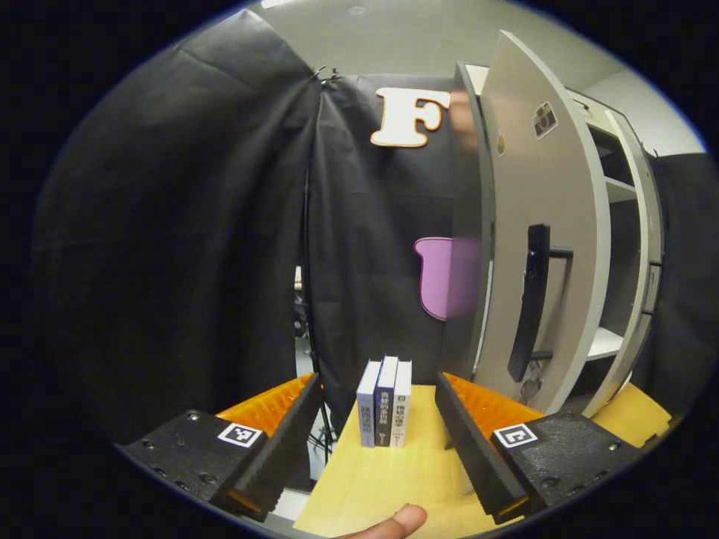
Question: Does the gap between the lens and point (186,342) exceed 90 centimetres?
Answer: no

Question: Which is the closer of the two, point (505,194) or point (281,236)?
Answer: point (505,194)

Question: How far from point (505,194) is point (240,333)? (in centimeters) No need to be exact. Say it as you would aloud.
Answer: sixty-three centimetres

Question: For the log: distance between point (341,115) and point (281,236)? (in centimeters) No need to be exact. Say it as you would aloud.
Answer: fifty-one centimetres

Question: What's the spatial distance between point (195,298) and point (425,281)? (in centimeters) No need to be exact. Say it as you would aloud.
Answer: sixty centimetres

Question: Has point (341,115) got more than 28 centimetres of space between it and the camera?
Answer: yes

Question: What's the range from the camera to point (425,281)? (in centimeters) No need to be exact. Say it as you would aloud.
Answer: sixty-nine centimetres

